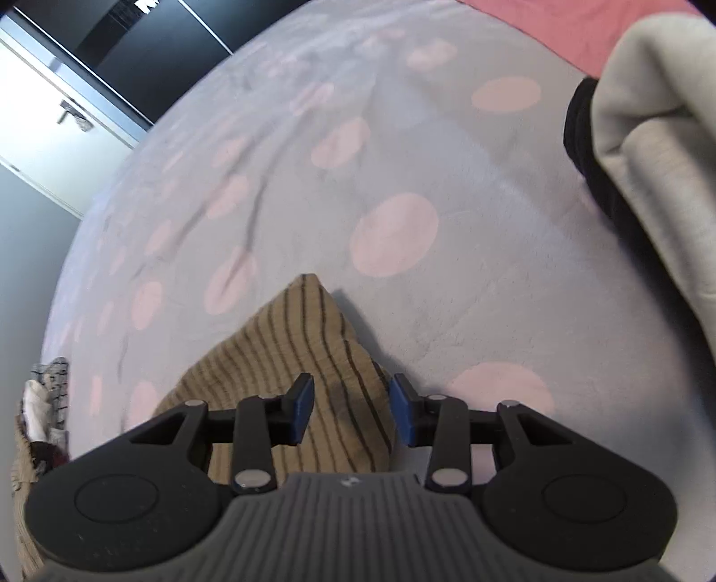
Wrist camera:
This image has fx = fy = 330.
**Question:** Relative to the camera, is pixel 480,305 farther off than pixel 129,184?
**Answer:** Nope.

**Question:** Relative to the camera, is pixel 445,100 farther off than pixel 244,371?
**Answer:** Yep.

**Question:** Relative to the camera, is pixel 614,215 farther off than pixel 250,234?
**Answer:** Nope.

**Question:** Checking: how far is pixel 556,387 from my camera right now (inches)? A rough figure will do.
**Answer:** It's about 6 inches away.

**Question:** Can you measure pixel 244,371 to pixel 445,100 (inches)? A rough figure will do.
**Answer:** Roughly 12 inches.

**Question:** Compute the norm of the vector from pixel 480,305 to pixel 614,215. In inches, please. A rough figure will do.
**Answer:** The distance is about 4 inches.

